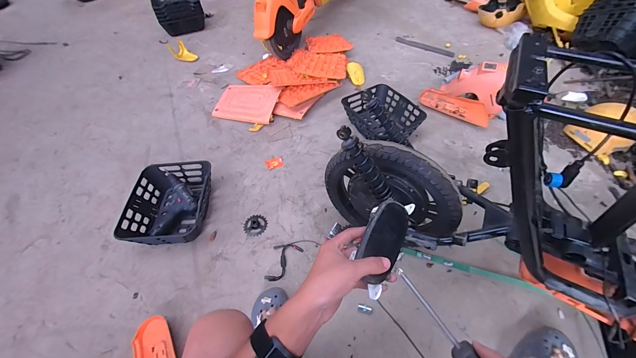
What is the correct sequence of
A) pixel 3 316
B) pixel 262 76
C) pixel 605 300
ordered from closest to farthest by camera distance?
pixel 605 300 < pixel 3 316 < pixel 262 76

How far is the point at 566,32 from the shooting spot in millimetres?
1771

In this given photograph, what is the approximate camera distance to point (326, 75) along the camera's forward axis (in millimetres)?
1475

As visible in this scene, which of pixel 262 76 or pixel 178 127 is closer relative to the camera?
pixel 178 127

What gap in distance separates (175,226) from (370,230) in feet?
2.819

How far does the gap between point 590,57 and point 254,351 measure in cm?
67.9

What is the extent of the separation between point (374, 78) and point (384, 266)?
152.1 centimetres

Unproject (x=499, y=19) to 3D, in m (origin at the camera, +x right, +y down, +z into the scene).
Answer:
(1.334, -1.176, 1.976)

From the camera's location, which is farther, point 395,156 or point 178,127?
point 178,127

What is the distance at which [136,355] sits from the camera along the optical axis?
710 millimetres

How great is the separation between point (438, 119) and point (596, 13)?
1118 mm

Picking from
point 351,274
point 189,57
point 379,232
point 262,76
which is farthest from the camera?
point 189,57

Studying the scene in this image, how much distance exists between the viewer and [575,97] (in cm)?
144.7

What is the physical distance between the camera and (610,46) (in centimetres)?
144.0

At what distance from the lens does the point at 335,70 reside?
1.501m

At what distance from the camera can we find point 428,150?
3.992 ft

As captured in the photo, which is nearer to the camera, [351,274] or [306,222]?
[351,274]

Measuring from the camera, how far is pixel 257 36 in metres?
1.611

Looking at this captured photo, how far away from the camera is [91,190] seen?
1.088 meters

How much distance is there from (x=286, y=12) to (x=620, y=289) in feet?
5.924

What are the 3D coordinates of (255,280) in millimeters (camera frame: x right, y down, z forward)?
(-200, 327, 865)

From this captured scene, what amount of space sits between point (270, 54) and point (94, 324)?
5.633 feet

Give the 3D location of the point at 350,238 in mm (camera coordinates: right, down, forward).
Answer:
(47, 87, 390)
